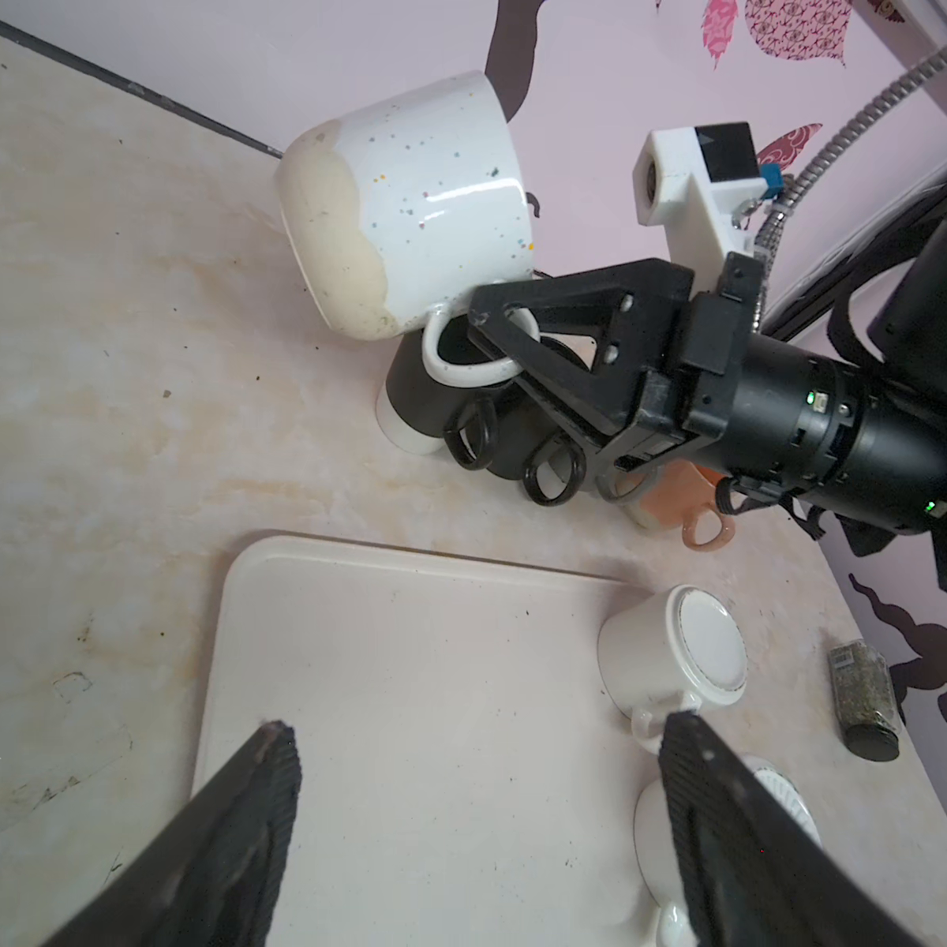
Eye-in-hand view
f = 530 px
Q: Of left or right, which half of the picture contains the handle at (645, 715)?
1. right 2. left
A: 1
Q: To keep a napkin apart from the handle, which side of the photo, right or left, should it be placed on?
1. right 2. left
A: 2
